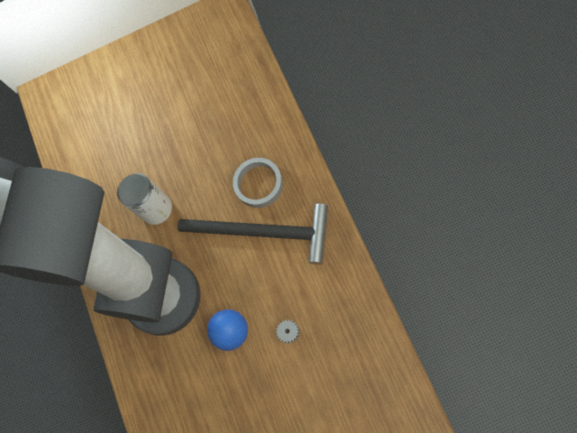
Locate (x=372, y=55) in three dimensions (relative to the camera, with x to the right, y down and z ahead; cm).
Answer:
(26.0, -49.7, 218.1)

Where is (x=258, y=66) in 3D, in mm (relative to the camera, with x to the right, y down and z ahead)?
(-62, -306, 1442)

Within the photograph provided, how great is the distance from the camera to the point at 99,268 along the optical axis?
3.109ft

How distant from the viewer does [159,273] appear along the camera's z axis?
1161mm

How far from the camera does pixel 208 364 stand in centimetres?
128.3

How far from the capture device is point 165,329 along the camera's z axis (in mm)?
1279

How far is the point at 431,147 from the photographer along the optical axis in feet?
6.774

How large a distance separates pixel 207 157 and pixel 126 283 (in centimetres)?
41.7

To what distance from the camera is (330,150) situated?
6.938ft

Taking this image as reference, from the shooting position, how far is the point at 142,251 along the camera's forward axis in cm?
114.9

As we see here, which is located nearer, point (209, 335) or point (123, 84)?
point (209, 335)

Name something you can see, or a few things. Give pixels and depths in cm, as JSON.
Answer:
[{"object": "ball", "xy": [227, 330], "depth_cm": 122.2}]

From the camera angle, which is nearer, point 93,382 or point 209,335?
point 209,335

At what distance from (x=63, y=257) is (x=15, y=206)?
8.3 cm

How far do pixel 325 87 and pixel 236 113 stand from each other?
2.662ft

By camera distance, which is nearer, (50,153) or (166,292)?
(166,292)

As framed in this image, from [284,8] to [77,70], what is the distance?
956mm

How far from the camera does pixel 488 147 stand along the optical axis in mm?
2036
